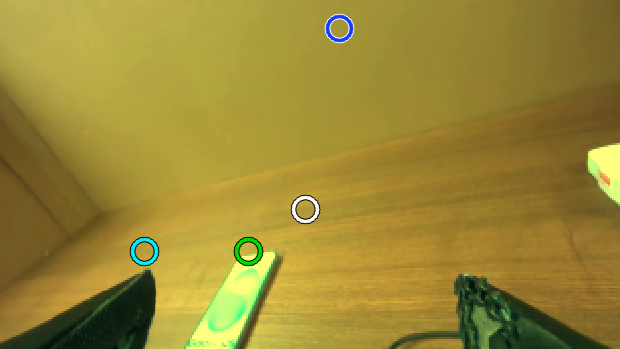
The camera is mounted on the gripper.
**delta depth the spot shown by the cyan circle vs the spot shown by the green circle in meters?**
Close to 0.14m.

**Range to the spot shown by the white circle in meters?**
That's 0.51m.

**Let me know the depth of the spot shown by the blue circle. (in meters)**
Roughly 0.54m from the viewpoint.

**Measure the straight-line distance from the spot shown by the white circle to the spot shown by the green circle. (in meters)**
They're about 0.11m apart.

